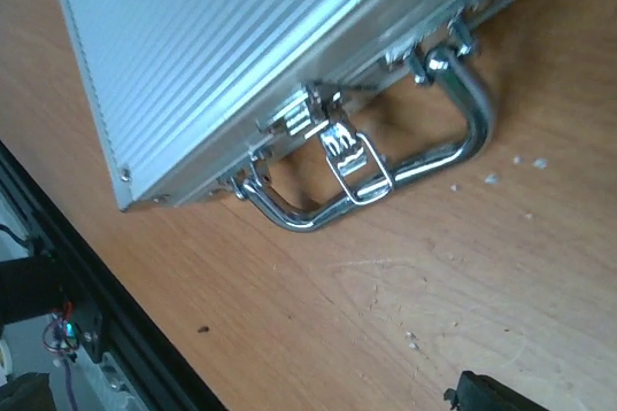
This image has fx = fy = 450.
the chrome handle at (x=447, y=71) depth (from camera):
132 millimeters.
horizontal and vertical gripper correction for the chrome handle at (x=447, y=71):
Right: 56 millimeters, then up: 59 millimeters.
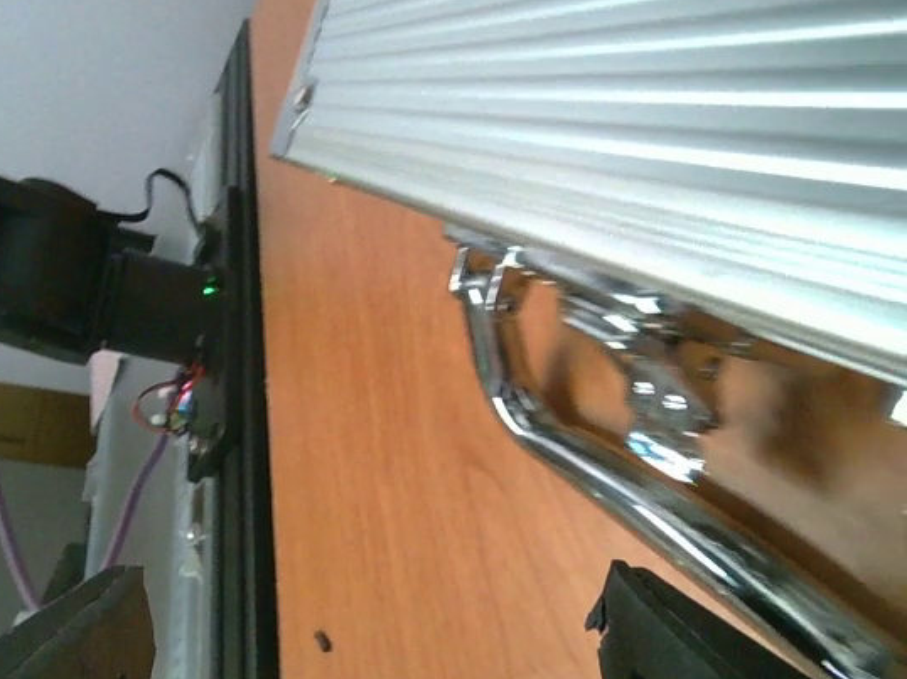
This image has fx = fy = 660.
the chrome handle depth (from camera):
85 millimeters.
horizontal and vertical gripper correction for the chrome handle:
Right: 63 millimeters, then down: 0 millimeters.
